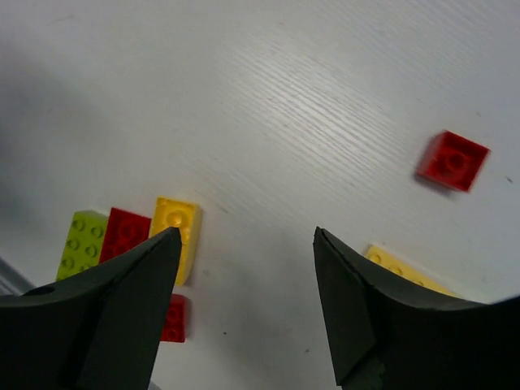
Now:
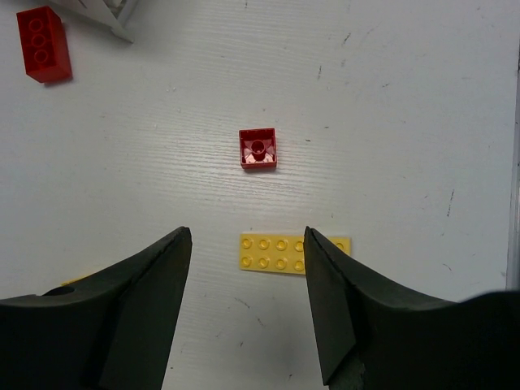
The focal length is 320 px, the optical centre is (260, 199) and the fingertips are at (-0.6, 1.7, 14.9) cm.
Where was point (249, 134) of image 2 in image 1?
[455, 141]
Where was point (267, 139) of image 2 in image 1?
[471, 157]
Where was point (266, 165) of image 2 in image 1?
[447, 185]
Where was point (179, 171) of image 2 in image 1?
[337, 136]
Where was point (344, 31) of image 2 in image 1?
out of view
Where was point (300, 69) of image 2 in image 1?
out of view
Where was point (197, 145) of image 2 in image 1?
[374, 117]
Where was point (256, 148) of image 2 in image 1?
[453, 161]
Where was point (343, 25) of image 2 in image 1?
out of view
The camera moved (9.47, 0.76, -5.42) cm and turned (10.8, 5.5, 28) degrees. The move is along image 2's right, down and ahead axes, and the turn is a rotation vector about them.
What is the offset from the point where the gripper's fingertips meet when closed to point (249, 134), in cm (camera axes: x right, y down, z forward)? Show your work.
In image 1: (455, 141)
Lens distortion: small
Corrected for the turn = (455, 141) rotated by (-10.8, -5.5, -28) degrees = (378, 131)
Parallax in x = 378 - 249 = 129 px
Pixels from centre = 378 - 260 = 118 px
Depth = (focal length × move right - pixels from centre × move ahead) / parallax = (320 × 9.47 - 118 × (-5.42)) / 129 = (3030.4 - (-639.56)) / 129 = 3669.96 / 129 = 28.4 cm
Right of the camera = (x - centre x) × depth / focal length = (249 - 260) × 28.4 / 320 = -1.0 cm
Down from the camera = (y - centre y) × depth / focal length = (134 - 199) × 28.4 / 320 = -5.8 cm
Offset = (right, down, depth) - fingertips = (-1.0, -5.8, 28.4) - (-0.6, 1.7, 14.9) = (-0.4, -7.5, 13.5) cm
Between the fingers? no
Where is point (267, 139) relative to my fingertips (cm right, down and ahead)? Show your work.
In image 1: (471, 157)
Lens distortion: small
Corrected for the turn = (471, 157) rotated by (-10.8, -5.5, -28) degrees = (398, 137)
Parallax in x = 398 - 267 = 131 px
Pixels from centre = 398 - 260 = 138 px
Depth = (focal length × move right - pixels from centre × move ahead) / parallax = (320 × 9.47 - 138 × (-5.42)) / 131 = (3030.4 - (-747.96)) / 131 = 3778.36 / 131 = 28.8 cm
Right of the camera = (x - centre x) × depth / focal length = (267 - 260) × 28.8 / 320 = 0.6 cm
Down from the camera = (y - centre y) × depth / focal length = (139 - 199) × 28.8 / 320 = -5.4 cm
Offset = (right, down, depth) - fingertips = (0.6, -5.4, 28.8) - (-0.6, 1.7, 14.9) = (1.2, -7.1, 13.9) cm
Between the fingers? no
